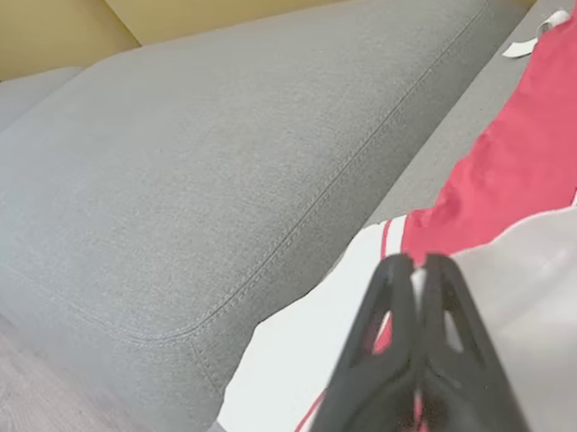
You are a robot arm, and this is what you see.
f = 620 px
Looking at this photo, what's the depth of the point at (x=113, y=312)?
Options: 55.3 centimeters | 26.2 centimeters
55.3 centimeters
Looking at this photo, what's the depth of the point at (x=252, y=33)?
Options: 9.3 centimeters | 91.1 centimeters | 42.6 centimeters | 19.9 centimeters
91.1 centimeters
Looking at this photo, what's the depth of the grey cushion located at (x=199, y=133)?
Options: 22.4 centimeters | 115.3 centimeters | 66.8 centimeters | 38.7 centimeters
66.8 centimeters
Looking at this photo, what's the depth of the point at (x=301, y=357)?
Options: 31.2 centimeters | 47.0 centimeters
31.2 centimeters
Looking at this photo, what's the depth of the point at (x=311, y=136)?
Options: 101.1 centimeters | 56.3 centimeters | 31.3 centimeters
56.3 centimeters
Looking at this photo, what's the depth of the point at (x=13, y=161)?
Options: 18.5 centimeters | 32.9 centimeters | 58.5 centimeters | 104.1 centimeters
104.1 centimeters
